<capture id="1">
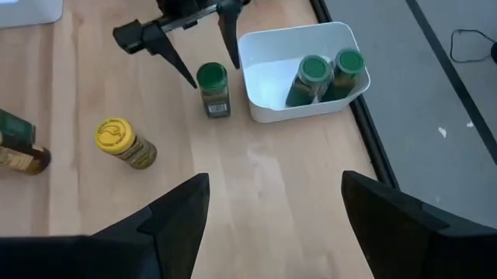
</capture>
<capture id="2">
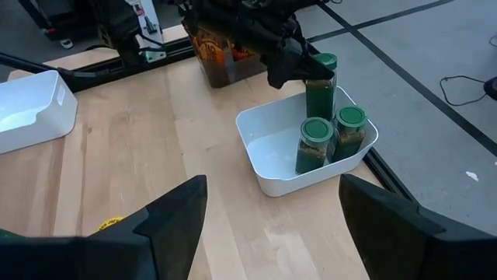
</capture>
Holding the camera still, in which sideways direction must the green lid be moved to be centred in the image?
left
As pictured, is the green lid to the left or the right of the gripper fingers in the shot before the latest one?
right
